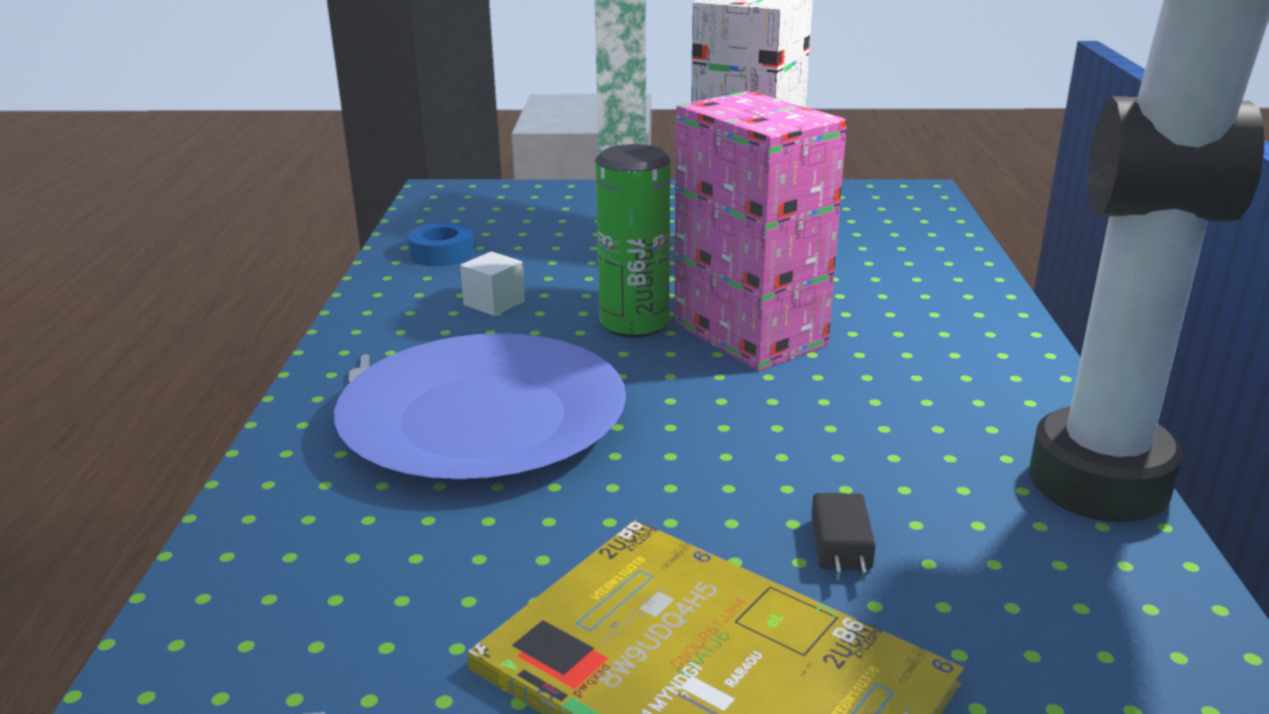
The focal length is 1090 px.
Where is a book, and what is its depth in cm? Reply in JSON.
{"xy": [699, 644], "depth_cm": 50.6}
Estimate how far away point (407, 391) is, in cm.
72.7
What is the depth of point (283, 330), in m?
2.939
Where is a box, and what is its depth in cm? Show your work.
Pixel: (756, 225)
Opposite edges: (755, 369), (761, 94)
Apparent span = √((761 − 755)² + (369 − 94)²) = 275 px
Physical span ≈ 19.1 cm
Distance = focal length × physical span / apparent span = 1090 × 19.1 / 275 = 75.7 cm
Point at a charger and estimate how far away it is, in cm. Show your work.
Pixel: (843, 533)
Opposite edges: (815, 540), (872, 531)
Apparent span = √((872 − 815)² + (540 − 531)²) = 58 px
Physical span ≈ 3.0 cm
Distance = focal length × physical span / apparent span = 1090 × 3.0 / 58 = 56.4 cm
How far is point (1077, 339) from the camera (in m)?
1.067
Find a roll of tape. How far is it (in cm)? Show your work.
Pixel: (440, 244)
Opposite edges: (410, 247), (472, 240)
Apparent span = √((472 − 410)² + (247 − 240)²) = 62 px
Physical span ≈ 5.3 cm
Distance = focal length × physical span / apparent span = 1090 × 5.3 / 62 = 93.2 cm
